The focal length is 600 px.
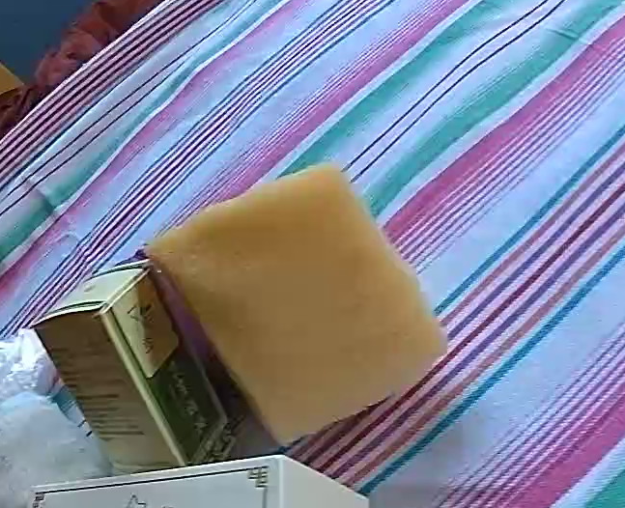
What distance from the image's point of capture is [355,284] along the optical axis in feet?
0.51

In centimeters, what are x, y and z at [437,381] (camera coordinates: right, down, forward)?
(3.8, 3.7, 17.4)

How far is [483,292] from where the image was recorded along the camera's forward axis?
0.18 meters

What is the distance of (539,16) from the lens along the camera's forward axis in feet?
0.79

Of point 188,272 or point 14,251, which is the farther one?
point 14,251

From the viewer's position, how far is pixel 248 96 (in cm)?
30.2

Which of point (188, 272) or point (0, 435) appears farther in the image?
point (0, 435)

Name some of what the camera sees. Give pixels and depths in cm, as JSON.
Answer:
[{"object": "green box", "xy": [133, 368], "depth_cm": 15.7}, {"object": "large yellow sponge", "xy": [298, 324], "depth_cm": 15.3}]

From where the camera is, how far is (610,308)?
15.9cm

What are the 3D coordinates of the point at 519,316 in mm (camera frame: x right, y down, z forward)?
(63, 17, 173)

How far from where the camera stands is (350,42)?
0.29 metres

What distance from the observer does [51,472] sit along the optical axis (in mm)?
182

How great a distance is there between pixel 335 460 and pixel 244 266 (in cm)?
6.8

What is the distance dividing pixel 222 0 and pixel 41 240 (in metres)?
0.20

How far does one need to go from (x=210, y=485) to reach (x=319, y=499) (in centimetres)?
2.7

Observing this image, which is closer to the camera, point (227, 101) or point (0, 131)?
point (227, 101)

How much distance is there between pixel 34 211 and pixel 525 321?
29.1cm

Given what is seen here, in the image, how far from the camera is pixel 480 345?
0.17 meters
